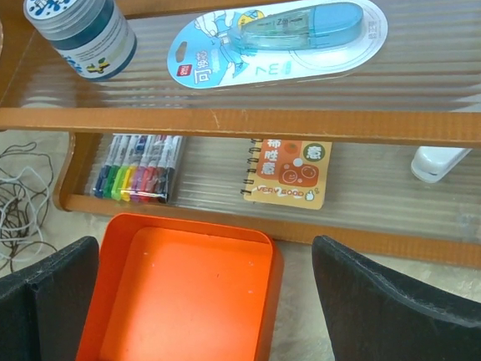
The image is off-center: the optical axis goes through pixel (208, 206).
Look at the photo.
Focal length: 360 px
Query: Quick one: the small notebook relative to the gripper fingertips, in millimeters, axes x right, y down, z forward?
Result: [82, -39, 224]
